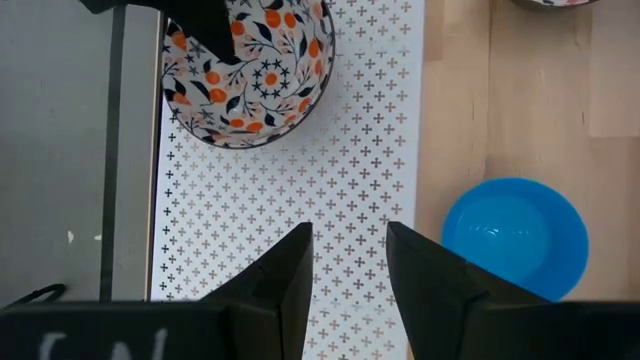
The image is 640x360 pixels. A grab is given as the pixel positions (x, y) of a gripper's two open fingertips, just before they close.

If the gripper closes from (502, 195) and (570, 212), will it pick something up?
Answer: No

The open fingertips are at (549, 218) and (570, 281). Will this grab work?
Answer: No

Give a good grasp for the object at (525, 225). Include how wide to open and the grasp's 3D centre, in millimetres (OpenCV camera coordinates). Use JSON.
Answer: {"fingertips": [[514, 228], [602, 259]], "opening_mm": 77, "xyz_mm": [222, 57, 304]}

